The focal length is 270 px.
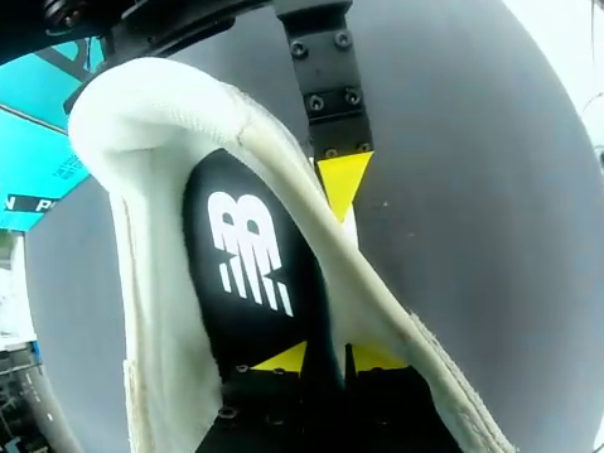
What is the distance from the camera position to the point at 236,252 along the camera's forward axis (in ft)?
0.380

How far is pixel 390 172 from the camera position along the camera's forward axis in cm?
14.4

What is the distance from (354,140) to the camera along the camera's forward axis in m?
0.085

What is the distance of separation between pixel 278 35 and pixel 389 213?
0.166 meters

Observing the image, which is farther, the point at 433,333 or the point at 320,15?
the point at 433,333

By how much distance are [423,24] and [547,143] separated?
5.27 inches

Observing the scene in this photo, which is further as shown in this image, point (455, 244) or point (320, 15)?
point (455, 244)

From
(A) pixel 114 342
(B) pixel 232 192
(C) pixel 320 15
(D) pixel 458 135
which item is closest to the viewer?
(C) pixel 320 15

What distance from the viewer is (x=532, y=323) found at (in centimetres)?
11.2

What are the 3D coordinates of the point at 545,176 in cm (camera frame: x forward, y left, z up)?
(12.1, -16.2, 3.8)

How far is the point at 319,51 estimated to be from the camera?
72mm

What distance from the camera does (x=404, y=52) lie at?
15.2 centimetres

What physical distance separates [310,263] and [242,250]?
31mm

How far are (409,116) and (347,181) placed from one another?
0.284 ft

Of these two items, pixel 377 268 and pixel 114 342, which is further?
pixel 114 342

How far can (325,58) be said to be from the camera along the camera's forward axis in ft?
0.242

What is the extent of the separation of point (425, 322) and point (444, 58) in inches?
7.17

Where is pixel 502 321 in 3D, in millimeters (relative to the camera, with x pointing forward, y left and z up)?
(118, -119, -56)

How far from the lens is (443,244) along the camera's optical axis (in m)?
0.133

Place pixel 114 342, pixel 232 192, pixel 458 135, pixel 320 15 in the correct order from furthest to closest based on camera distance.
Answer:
pixel 114 342 > pixel 458 135 > pixel 232 192 > pixel 320 15

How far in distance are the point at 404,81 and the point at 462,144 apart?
5.7 centimetres

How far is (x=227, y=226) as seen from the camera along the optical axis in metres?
0.116

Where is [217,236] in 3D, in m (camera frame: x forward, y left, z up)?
(0.116, 0.038, -0.004)
